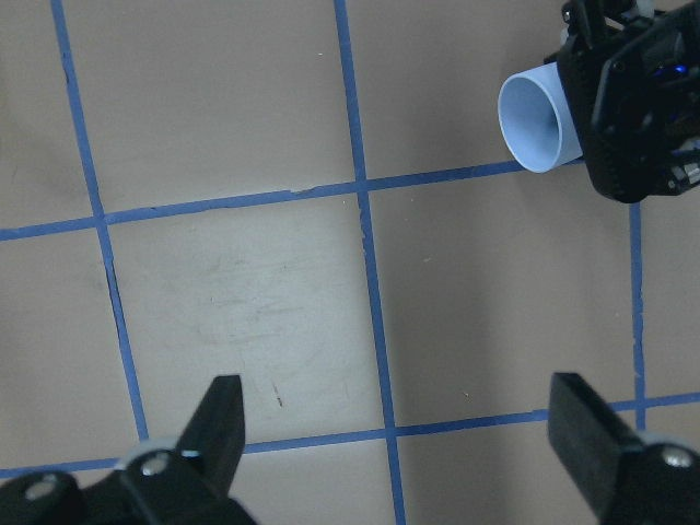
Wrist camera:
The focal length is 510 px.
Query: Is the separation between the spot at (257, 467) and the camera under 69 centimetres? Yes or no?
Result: Yes.
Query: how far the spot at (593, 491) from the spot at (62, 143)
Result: 48.5 centimetres.
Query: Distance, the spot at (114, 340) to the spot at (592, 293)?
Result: 44.8 centimetres.
